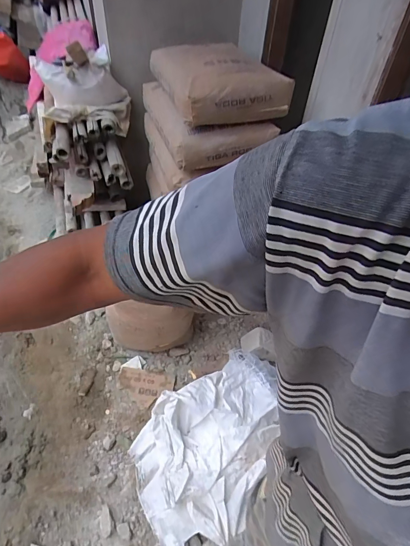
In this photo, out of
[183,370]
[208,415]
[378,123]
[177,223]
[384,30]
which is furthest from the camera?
[183,370]

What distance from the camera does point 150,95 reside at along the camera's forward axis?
4.531ft

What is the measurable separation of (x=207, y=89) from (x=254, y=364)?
0.97 m

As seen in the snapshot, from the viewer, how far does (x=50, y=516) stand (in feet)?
3.81

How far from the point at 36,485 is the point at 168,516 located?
488 mm

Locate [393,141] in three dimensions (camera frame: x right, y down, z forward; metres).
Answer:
(0.108, -0.076, 0.203)

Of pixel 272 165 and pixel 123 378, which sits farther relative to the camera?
pixel 123 378

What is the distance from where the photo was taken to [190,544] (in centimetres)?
107.6

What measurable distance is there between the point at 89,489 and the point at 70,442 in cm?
17.8

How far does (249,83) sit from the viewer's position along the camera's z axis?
3.493 ft

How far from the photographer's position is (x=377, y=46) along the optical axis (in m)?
0.88

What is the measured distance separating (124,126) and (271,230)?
150.6 cm

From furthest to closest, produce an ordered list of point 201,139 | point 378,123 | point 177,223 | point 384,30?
point 201,139 → point 384,30 → point 177,223 → point 378,123

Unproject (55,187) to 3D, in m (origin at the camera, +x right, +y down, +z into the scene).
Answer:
(-0.772, -0.444, 1.789)

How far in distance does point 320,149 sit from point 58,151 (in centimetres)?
132.1

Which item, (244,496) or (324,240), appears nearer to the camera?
(324,240)

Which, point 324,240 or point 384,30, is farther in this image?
point 384,30

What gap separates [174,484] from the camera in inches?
44.11

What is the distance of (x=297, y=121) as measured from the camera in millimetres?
1207

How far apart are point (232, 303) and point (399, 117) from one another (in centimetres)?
18.8

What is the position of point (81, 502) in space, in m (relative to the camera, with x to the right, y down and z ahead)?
(-0.411, 0.761, 1.182)

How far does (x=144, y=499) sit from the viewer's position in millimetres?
1141

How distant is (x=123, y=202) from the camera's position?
1.68 m
